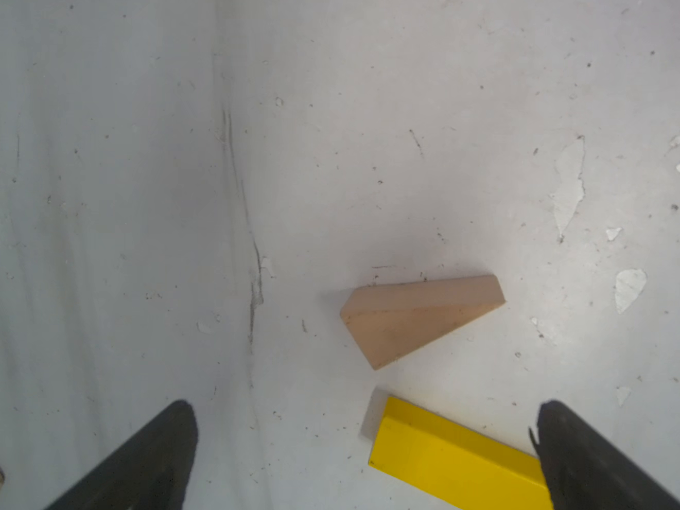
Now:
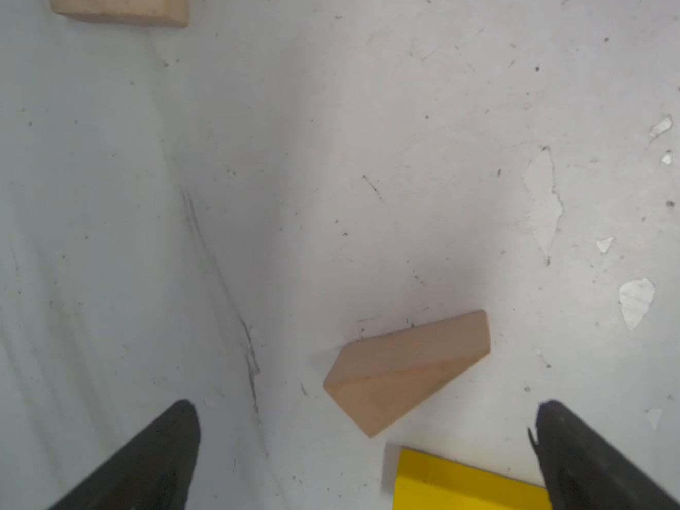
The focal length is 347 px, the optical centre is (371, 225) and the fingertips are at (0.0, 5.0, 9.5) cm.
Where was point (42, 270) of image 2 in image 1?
[47, 162]
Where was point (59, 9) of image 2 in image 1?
out of view
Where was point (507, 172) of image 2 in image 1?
[543, 152]
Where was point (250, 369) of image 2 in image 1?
[253, 298]
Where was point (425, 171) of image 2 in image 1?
[469, 136]
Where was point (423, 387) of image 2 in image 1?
[435, 328]
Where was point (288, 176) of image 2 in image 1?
[336, 116]
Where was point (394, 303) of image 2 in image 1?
[412, 255]
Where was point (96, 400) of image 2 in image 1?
[77, 308]
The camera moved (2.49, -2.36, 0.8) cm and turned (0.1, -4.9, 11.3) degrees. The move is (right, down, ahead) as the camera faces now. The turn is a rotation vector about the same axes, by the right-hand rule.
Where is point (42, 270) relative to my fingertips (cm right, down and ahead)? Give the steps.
In image 1: (47, 162)
Lens distortion: small
Corrected for the turn = (47, 162) rotated by (-0.1, 4.9, -11.3) degrees = (93, 224)
Shift in x = 93 - 42 = 51 px
Pixels from centre = 93 - 371 = -278 px
Depth = (focal length * move right - pixels from centre * move ahead) / shift = (347 * 2.49 - (-278) * 0.8) / 51 = (864.03 - (-222.4)) / 51 = 1086.43 / 51 = 21.3 cm
Right of the camera = (x - centre x) * depth / focal length = (42 - 371) * 21.3 / 347 = -20.2 cm
Down from the camera = (y - centre y) * depth / focal length = (270 - 225) * 21.3 / 347 = 2.8 cm
Offset = (right, down, depth) - fingertips = (-20.2, 2.8, 21.3) - (0.0, 5.0, 9.5) = (-20.2, -2.2, 11.8) cm
Would closing now pinch that exact spot? no
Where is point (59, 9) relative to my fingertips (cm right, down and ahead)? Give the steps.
In image 1: out of view, so can't triangulate
Depth by eye ~ 14.9 cm
Right of the camera ~ -13.4 cm
Down from the camera ~ -8.7 cm
Offset = (right, down, depth) - fingertips = (-13.4, -8.7, 14.9) - (0.0, 5.0, 9.5) = (-13.4, -13.7, 5.4) cm
Would closing now pinch that exact spot? no
